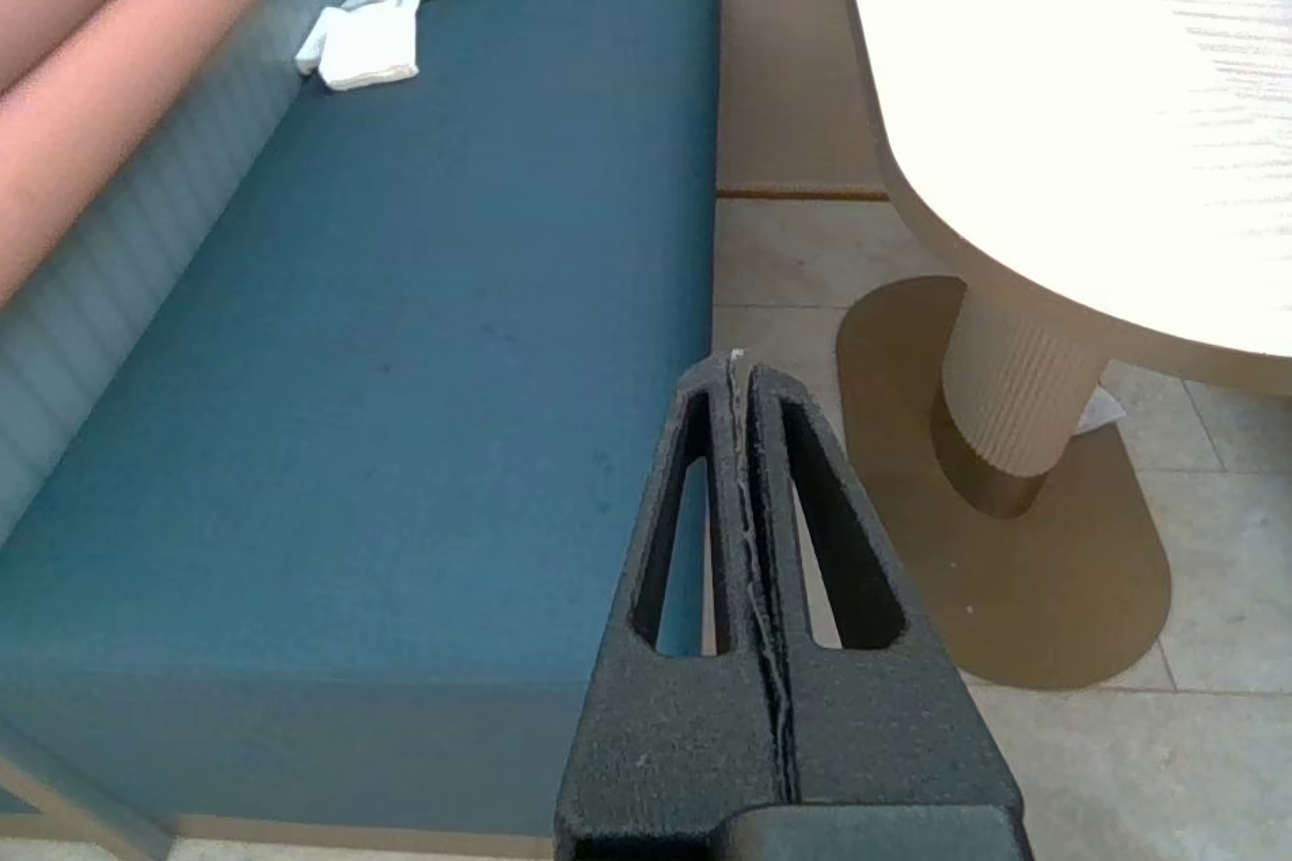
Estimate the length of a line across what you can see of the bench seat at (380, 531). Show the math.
Real size ≈ 108.6 cm
Edges: (190, 824), (717, 16)
Size in pixels = √((717 − 190)² + (824 − 16)²) = 965 px
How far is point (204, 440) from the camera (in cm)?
65.7
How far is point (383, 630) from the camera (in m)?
0.544
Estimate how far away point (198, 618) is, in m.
0.550
